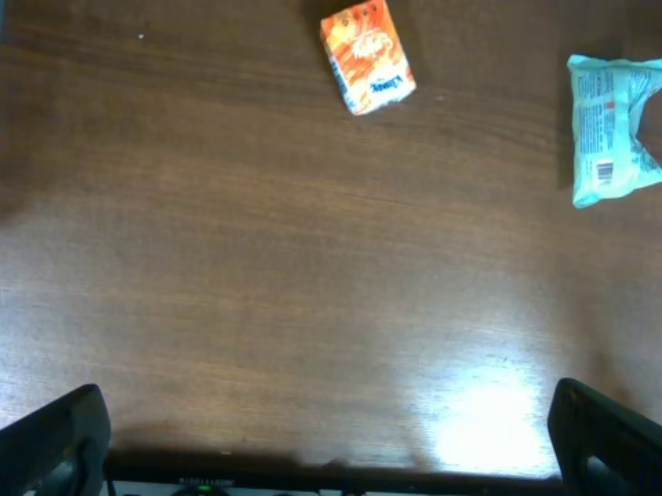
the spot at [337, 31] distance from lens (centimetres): 34
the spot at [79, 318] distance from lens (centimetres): 36
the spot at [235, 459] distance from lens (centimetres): 40
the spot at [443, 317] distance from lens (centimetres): 41
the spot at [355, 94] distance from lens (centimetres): 35
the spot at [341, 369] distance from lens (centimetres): 40
